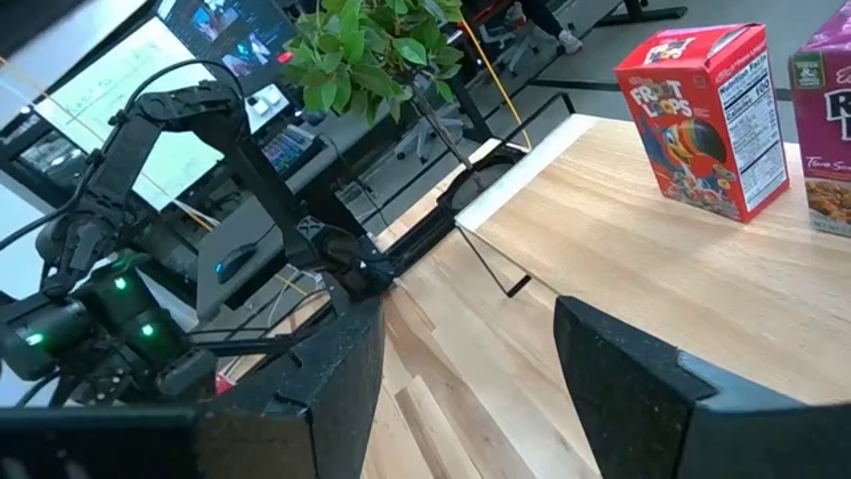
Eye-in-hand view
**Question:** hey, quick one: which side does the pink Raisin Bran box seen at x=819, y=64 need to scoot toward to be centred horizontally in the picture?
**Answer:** left

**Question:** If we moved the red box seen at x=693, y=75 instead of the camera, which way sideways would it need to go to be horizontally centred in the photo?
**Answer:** left

